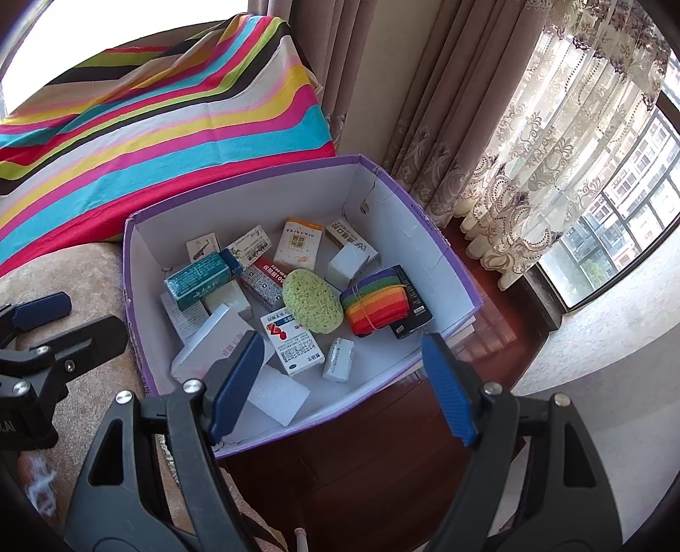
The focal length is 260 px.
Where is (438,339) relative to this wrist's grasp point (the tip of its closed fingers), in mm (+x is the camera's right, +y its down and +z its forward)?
(39, -5, -26)

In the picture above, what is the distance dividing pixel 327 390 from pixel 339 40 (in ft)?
2.370

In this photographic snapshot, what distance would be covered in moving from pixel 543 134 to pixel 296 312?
2.777ft

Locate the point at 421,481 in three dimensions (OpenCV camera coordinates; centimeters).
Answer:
(23.6, 64.9, 55.9)

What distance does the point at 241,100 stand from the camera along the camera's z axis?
37.2 cm

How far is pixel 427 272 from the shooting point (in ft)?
0.964

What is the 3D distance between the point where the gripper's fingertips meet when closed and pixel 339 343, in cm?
14.8

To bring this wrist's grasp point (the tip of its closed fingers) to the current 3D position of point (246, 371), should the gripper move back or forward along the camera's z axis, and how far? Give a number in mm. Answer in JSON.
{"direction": "back", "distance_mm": 39}

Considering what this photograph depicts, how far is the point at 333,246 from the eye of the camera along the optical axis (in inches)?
14.31

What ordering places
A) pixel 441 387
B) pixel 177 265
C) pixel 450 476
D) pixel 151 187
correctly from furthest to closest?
pixel 450 476 → pixel 177 265 → pixel 151 187 → pixel 441 387

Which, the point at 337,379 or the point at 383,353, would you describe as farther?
the point at 383,353

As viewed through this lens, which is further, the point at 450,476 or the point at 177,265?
the point at 450,476

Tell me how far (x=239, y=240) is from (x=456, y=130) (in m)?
0.754

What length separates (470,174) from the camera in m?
0.793

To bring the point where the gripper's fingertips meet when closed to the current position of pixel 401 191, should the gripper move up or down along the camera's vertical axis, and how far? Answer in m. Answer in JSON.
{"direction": "up", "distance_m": 0.123}

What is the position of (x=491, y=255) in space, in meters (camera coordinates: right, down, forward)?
(0.562, -0.038, 0.880)

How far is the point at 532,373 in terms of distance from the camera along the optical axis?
72.0 centimetres

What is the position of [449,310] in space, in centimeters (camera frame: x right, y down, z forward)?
(11.9, 5.0, 27.5)

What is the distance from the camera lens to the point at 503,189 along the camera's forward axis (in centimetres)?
76.4

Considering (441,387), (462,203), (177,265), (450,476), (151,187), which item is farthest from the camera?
(462,203)

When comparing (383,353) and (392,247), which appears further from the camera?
(392,247)

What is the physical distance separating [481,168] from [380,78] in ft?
1.591

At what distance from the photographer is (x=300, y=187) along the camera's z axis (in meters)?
0.311

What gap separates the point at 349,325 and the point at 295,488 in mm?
579

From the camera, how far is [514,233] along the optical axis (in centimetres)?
76.9

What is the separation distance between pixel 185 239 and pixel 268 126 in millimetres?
201

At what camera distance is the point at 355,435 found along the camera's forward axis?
2.031 feet
